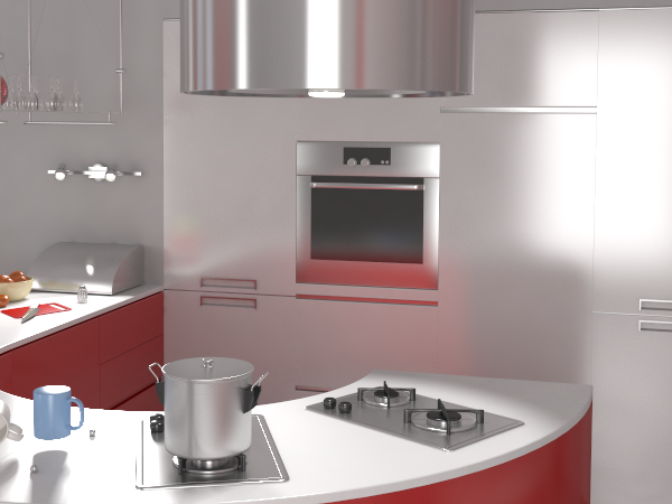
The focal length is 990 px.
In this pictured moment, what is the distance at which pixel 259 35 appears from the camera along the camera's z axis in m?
1.88

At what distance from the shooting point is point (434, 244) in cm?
403

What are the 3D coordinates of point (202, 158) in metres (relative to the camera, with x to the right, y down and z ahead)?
(-0.57, -0.40, 4.22)

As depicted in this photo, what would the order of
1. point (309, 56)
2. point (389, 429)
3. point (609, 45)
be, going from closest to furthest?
point (309, 56)
point (389, 429)
point (609, 45)

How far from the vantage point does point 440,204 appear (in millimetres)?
4004

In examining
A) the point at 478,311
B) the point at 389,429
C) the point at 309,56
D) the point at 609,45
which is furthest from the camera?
the point at 478,311

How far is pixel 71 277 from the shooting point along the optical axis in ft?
13.5

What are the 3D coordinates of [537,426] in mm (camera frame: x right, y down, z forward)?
(471, 406, 2379)

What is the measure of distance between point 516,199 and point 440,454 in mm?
1932

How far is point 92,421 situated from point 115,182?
2.13m

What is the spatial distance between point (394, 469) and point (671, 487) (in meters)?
2.24

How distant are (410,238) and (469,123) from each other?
52 centimetres

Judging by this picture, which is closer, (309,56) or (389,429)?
(309,56)

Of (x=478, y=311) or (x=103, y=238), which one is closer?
(x=478, y=311)

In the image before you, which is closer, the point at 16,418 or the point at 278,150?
the point at 16,418

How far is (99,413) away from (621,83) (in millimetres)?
2379

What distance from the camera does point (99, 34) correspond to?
4.27 m

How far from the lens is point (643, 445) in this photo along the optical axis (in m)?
3.93

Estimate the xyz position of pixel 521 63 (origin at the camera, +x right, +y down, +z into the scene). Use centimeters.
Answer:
(72, -74, 386)

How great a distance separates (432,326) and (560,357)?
512mm

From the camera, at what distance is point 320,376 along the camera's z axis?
4.21 meters

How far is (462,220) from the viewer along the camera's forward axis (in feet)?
13.1

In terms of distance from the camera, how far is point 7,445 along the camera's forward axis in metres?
2.19
